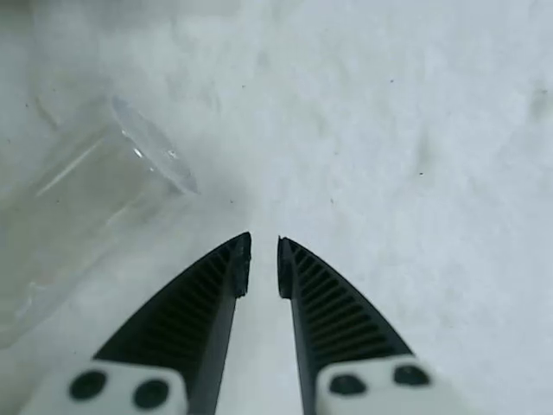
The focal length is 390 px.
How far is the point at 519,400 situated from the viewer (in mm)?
170

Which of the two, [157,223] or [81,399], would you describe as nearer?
[81,399]

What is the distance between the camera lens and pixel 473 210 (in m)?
0.153

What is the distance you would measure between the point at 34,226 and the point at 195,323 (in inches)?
3.65

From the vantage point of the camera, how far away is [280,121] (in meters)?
0.145

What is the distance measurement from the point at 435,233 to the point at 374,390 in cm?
9.4

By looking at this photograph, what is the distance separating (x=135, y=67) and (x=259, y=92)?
0.044m

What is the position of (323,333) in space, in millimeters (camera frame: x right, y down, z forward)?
(10, 30, 94)

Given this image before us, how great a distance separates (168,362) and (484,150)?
133 mm

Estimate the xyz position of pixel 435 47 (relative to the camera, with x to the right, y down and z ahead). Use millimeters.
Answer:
(55, -59, 143)

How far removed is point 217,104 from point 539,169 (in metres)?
0.126

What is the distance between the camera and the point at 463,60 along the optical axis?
0.144 metres

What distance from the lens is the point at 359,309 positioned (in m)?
0.102

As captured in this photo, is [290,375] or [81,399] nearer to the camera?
[81,399]

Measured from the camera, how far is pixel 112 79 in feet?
0.455

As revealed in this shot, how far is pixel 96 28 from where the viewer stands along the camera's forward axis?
5.34 inches

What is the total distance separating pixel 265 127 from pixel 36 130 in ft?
0.272

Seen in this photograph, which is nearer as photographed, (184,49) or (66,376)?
(66,376)

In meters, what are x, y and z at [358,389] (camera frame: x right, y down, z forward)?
(0.014, 0.035, 0.075)

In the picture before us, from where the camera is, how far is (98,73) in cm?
13.8

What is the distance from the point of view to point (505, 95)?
0.146m
